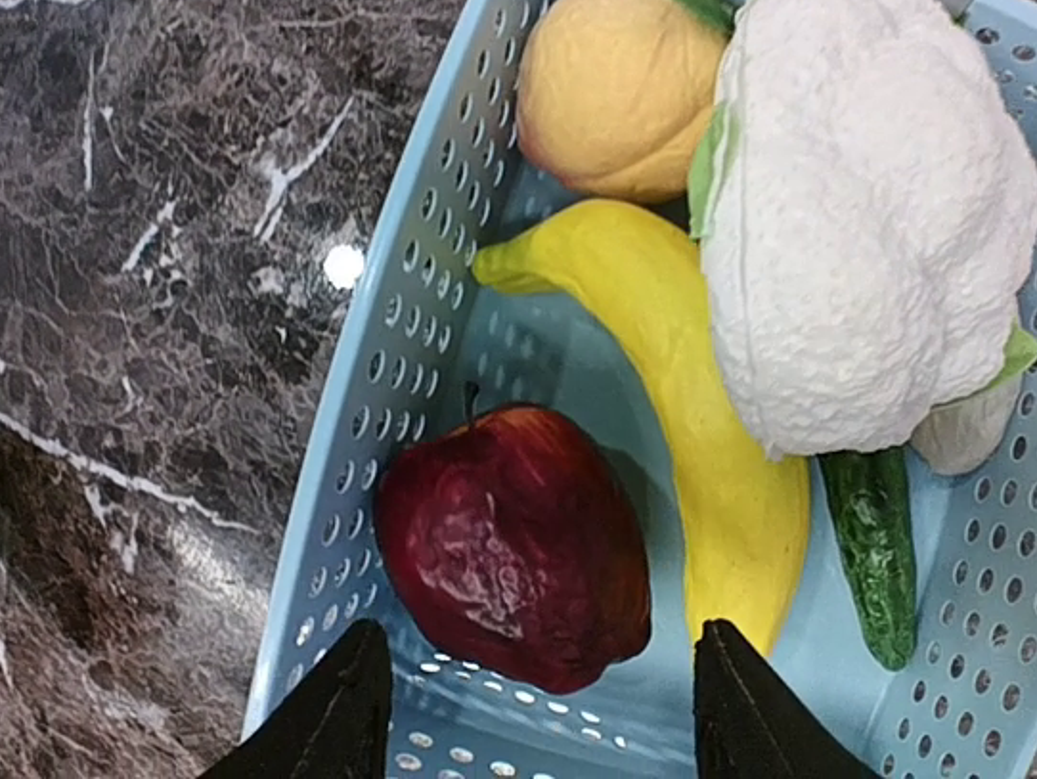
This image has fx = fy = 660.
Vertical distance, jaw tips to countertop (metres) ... 0.129
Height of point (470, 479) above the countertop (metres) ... 0.071
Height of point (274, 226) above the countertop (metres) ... 0.000
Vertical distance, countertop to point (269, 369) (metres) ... 0.000
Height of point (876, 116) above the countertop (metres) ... 0.135
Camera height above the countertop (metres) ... 0.229
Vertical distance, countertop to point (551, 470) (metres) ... 0.064
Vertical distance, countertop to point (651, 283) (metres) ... 0.067
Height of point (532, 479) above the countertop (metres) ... 0.067
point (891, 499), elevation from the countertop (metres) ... 0.032
